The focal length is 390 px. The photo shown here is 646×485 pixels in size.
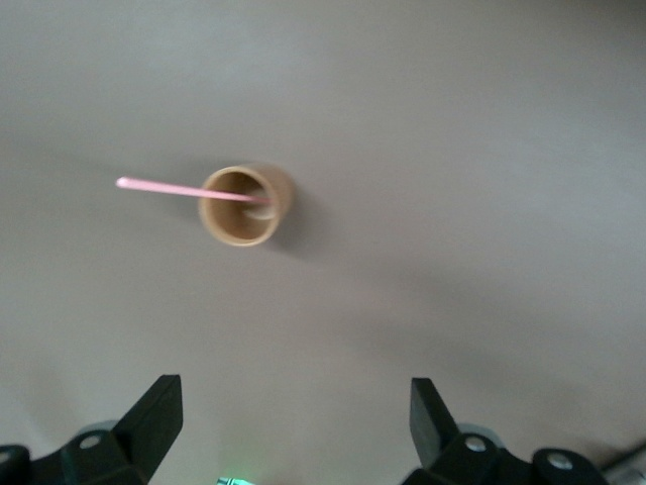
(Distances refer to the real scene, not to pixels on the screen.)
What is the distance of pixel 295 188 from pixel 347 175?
70mm

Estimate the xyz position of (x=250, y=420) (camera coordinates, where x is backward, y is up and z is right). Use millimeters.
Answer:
(-606, -276, -117)

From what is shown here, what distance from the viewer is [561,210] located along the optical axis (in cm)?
50.5

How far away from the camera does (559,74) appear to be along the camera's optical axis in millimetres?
463

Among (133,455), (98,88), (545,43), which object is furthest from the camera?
(98,88)

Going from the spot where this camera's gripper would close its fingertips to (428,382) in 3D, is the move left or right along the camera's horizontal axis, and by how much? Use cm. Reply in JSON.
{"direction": "right", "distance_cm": 4.7}

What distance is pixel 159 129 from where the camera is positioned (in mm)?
497

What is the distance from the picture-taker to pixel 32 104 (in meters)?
0.494

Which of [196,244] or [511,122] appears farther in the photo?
[196,244]

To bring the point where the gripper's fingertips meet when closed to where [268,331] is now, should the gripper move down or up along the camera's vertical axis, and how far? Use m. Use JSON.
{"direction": "down", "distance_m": 0.067}

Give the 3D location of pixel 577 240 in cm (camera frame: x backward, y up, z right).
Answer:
(-51.4, 0.4, 33.5)

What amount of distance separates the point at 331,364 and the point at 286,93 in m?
0.379

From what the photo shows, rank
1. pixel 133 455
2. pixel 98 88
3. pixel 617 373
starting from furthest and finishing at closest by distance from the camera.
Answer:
pixel 617 373, pixel 98 88, pixel 133 455

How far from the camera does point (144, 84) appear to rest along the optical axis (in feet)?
1.585

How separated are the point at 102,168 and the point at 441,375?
1.816 ft

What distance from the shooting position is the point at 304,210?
51.7 centimetres

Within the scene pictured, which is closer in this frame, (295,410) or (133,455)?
(133,455)

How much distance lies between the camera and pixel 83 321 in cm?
57.2

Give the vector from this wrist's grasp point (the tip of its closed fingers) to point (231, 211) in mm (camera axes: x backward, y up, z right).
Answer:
(-300, 98, -101)

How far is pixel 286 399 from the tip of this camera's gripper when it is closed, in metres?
0.467

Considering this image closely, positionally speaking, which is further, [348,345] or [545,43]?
[348,345]

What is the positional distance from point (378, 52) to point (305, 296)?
1.074 feet

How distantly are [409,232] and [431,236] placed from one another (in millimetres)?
30

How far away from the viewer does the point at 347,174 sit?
0.503 m

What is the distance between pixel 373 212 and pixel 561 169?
243mm

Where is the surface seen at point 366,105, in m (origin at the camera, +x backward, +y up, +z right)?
(-0.480, 0.171, 0.051)

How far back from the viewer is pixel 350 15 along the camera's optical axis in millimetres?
455
